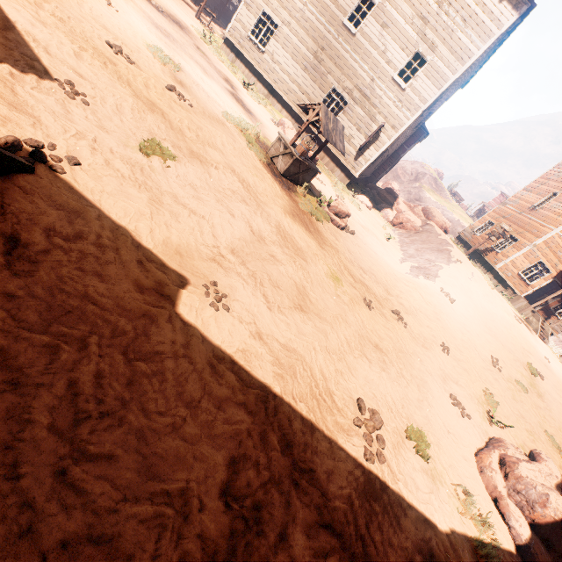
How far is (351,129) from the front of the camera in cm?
1688

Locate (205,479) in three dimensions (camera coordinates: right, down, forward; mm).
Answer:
(-602, 1577, 2229)

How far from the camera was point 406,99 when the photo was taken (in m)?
15.5

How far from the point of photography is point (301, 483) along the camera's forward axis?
277 centimetres

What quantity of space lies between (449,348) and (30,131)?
1110cm

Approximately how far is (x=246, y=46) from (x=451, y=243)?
702 inches

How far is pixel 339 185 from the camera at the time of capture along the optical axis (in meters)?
16.5

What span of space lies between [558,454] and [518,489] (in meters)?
5.65

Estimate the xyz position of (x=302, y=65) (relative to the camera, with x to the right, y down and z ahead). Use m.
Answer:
(1.27, -12.75, 16.62)

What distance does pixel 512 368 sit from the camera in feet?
37.7

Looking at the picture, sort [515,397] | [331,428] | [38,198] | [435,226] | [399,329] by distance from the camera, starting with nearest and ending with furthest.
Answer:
[38,198]
[331,428]
[399,329]
[515,397]
[435,226]

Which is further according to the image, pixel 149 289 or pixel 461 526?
pixel 461 526

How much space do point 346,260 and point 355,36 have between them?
568 inches

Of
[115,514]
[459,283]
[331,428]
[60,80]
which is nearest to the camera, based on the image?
[115,514]

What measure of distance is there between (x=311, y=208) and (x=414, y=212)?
1857cm

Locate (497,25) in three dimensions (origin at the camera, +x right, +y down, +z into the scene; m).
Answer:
(10.30, -12.14, 13.38)

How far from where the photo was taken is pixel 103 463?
1884 millimetres

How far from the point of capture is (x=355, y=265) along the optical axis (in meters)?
9.07

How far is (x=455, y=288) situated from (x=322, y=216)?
26.2 feet

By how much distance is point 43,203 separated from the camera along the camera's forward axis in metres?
2.75

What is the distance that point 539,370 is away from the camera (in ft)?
44.0

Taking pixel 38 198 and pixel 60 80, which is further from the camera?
pixel 60 80

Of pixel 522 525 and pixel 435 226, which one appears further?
pixel 435 226
